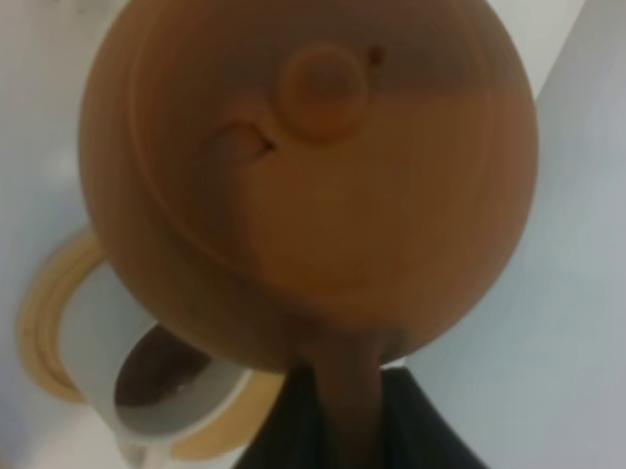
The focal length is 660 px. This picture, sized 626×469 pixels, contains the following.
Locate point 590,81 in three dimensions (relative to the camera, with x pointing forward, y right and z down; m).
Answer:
(0.354, 0.148, -0.082)

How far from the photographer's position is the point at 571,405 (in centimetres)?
39.1

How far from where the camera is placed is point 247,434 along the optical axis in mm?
304

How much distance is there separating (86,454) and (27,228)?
99 mm

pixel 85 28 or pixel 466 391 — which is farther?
pixel 466 391

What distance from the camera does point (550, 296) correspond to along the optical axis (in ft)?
1.265

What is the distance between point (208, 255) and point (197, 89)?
1.10 inches

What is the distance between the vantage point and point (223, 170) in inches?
4.40

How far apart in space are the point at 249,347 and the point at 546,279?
307 millimetres

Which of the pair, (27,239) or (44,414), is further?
(44,414)

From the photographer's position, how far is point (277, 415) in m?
0.099

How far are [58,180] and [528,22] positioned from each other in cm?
22.6

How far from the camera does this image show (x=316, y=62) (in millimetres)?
111

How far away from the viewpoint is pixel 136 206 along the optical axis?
0.377ft

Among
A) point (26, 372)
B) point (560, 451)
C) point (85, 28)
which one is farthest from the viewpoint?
point (560, 451)

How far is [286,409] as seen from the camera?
0.100 m

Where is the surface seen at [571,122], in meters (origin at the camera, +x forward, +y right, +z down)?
(0.364, 0.142, -0.062)

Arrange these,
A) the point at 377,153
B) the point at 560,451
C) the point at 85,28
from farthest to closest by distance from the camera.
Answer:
the point at 560,451 > the point at 85,28 > the point at 377,153

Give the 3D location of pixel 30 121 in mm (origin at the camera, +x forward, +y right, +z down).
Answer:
(184, -77, -31)

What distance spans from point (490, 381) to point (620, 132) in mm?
164

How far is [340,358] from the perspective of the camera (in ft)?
0.339

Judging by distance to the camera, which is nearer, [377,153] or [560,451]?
[377,153]

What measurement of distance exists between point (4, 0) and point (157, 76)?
0.080 metres
